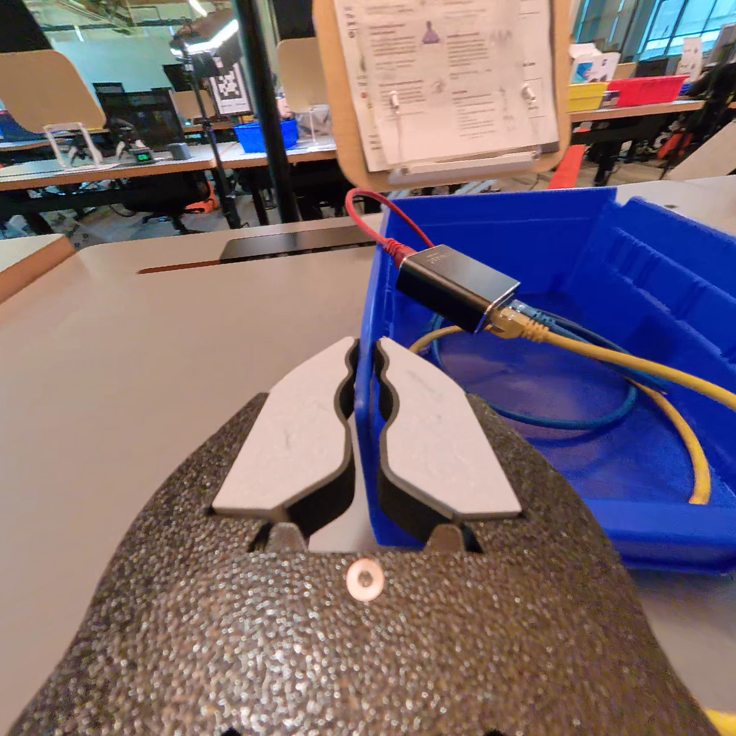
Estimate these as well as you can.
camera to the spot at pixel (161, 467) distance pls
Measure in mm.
209 mm
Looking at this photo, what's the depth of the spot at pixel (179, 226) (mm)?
2282 mm
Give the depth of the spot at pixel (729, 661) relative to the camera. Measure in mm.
125 mm
